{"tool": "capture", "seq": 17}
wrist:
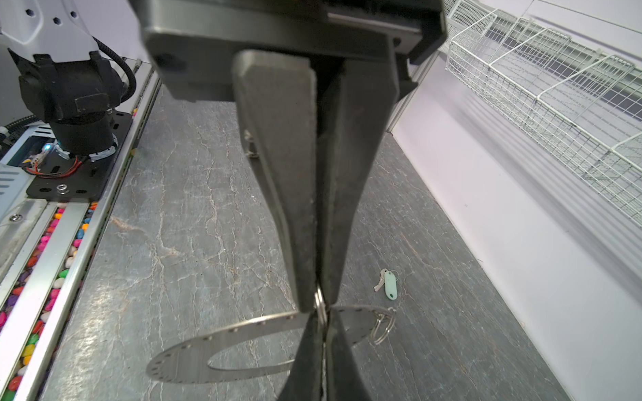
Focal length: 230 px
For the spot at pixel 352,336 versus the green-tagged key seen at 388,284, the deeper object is the green-tagged key seen at 388,284.
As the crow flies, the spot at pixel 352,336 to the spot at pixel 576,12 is sixty-seven centimetres.
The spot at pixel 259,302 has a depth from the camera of thirty-two centimetres.
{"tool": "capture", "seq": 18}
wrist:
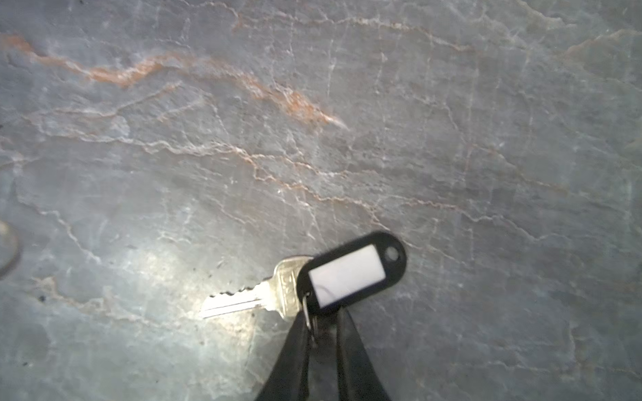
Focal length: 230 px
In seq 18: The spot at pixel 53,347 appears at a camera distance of ten centimetres.
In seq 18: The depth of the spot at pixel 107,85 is eleven centimetres.
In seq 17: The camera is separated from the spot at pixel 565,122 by thirty-two centimetres.
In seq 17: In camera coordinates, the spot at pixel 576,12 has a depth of forty-two centimetres.
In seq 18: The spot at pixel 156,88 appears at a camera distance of eleven centimetres.
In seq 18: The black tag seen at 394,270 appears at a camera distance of ten centimetres.
